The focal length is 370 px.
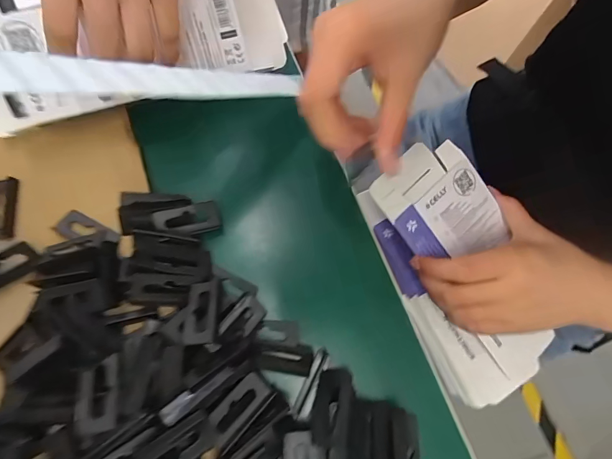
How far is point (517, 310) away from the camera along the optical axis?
0.299 meters

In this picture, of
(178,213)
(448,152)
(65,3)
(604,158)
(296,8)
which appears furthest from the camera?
(296,8)

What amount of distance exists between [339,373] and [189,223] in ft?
0.518

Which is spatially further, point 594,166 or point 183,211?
point 594,166

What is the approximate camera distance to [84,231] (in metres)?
0.275

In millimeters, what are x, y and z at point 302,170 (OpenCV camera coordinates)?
(-4, -56, 348)

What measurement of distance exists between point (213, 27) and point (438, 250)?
0.259m

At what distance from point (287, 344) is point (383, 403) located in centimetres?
7.9

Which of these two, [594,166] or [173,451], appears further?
[594,166]

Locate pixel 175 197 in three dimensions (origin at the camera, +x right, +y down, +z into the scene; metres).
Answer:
(-0.102, -0.025, 0.281)

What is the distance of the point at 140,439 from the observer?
0.709 feet

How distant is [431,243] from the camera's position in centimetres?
31.9

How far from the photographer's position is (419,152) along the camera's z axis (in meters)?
0.322

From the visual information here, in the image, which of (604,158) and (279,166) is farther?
(604,158)

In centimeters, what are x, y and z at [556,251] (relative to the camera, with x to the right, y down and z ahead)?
(20.5, 1.8, 30.5)

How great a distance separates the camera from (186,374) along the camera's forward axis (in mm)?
234

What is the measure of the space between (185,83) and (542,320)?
318 millimetres

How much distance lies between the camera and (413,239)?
31.8 cm

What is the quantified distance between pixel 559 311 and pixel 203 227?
28.9 cm

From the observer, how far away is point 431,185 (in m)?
0.323

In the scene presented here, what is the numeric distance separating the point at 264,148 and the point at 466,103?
0.309 m

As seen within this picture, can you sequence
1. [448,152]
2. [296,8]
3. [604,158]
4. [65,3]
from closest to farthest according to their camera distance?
[65,3]
[448,152]
[604,158]
[296,8]

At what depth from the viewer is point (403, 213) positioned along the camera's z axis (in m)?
0.313
